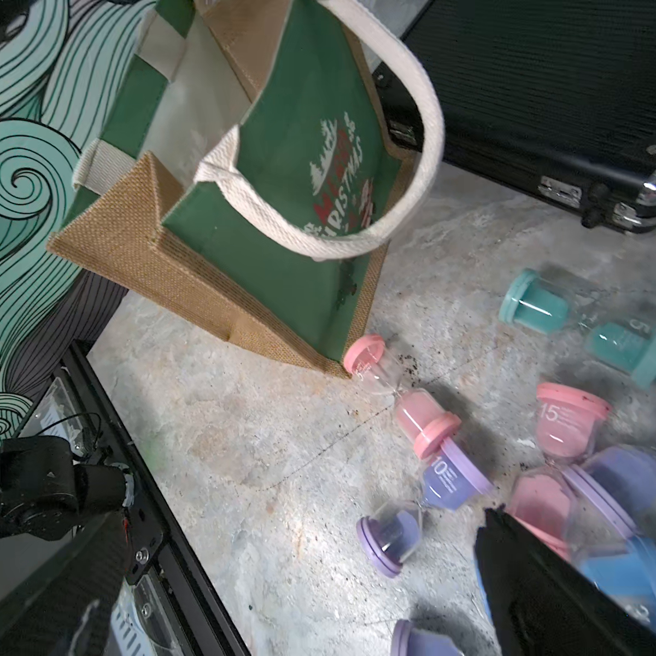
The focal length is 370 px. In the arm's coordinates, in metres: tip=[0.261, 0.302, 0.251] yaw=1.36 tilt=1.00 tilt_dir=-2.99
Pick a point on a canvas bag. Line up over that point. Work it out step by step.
Canvas bag: at (288, 306)
Going straight down, the gripper lands at: (448, 521)
Gap right in the image ~ -0.079 m
Gap up in the image ~ 0.145 m
Image right, in the arm's axes = (cos(yaw), sin(yaw)) = (cos(1.36), sin(1.36)) = (0.209, 0.978)
Image up, in the arm's axes = (-sin(yaw), cos(yaw)) = (-0.978, 0.209)
Move = gap right * image right + gap up * image up = -0.079 * (0.209, 0.978) + 0.145 * (-0.978, 0.209) = (-0.158, -0.047) m
Target = tip + move = (0.261, 0.302) + (-0.158, -0.047) = (0.103, 0.255) m
Distance to move = sqrt((-0.158)**2 + (-0.047)**2) = 0.165 m
Lined up before the move (within 0.02 m)? 0.165 >= 0.02, so no
